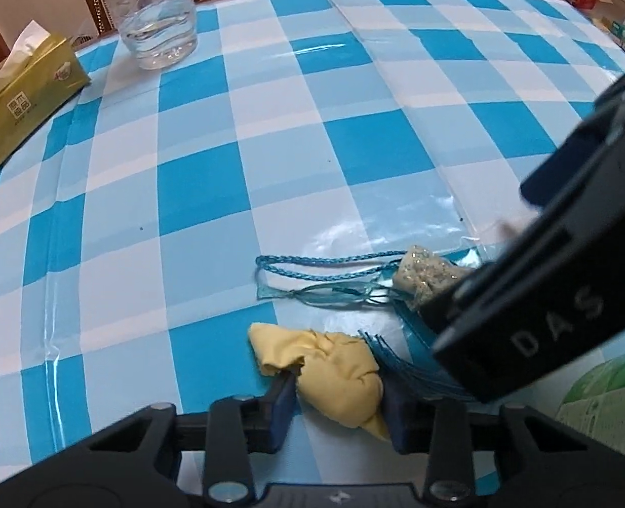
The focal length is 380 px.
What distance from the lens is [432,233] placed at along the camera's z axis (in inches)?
7.96

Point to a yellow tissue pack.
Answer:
(14, 103)

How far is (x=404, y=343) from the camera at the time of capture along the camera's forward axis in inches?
6.89

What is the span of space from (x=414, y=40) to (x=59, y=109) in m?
0.333

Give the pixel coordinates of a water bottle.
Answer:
(151, 12)

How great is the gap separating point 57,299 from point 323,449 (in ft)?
0.586

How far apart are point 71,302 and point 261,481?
14.9 centimetres

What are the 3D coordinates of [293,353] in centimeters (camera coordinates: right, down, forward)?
(-0.8, 4.1, 15.1)

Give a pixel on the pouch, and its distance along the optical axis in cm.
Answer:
(425, 275), 16.5 cm

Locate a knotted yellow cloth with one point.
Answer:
(339,372)

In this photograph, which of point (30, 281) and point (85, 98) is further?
point (85, 98)

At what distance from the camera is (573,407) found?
0.139 metres

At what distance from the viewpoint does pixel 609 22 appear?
1.174 metres

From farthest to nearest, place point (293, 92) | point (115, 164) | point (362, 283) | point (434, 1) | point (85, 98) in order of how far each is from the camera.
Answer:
point (434, 1)
point (85, 98)
point (293, 92)
point (115, 164)
point (362, 283)

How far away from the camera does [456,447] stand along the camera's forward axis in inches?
2.79

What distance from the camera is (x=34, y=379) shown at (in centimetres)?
17.1

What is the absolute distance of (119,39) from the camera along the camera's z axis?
1.088 feet

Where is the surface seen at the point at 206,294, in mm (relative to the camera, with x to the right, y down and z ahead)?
(-55, 20, 191)

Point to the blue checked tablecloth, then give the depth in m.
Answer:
[242, 154], 0.233 m

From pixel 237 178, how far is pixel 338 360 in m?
0.131

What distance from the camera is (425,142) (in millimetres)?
234

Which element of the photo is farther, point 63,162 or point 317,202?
point 63,162
